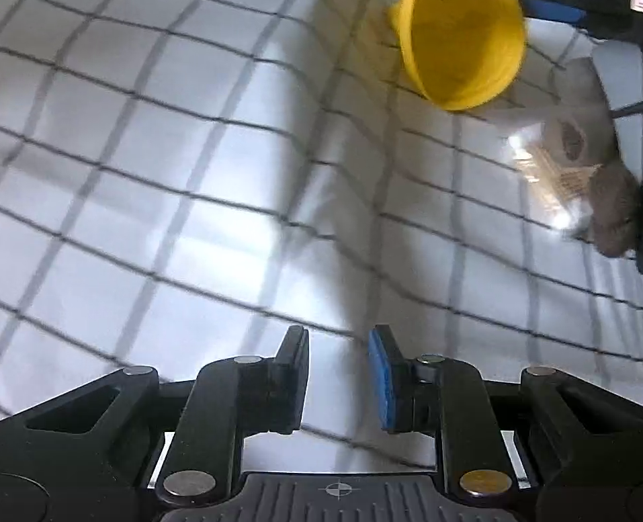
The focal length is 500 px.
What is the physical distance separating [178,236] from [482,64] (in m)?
0.22

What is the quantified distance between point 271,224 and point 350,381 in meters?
0.07

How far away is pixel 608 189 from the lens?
0.20 metres

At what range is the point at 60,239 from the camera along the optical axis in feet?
0.66

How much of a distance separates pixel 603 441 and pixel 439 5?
28.7 cm

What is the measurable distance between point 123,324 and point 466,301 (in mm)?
161

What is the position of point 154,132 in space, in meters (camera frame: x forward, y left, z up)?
(0.223, 0.078, 0.059)

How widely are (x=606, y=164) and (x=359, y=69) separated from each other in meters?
0.15

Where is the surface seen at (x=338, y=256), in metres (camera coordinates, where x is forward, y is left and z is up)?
(0.213, -0.007, 0.002)

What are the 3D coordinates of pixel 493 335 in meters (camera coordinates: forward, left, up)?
(0.240, -0.085, -0.038)

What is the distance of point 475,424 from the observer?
76mm

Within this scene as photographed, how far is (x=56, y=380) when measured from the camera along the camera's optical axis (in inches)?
6.88

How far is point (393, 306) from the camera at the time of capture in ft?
0.74

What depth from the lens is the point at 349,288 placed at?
8.23 inches

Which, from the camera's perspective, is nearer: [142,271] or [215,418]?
[215,418]

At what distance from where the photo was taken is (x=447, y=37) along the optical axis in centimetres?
29.8

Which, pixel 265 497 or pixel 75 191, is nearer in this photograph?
pixel 265 497

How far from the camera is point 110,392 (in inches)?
3.35

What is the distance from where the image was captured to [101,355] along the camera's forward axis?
7.27 inches

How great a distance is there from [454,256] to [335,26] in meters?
0.15

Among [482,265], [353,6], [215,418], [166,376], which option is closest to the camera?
[215,418]

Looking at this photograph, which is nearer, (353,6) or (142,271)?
(142,271)

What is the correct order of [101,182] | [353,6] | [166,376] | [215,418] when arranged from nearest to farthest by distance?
1. [215,418]
2. [166,376]
3. [101,182]
4. [353,6]
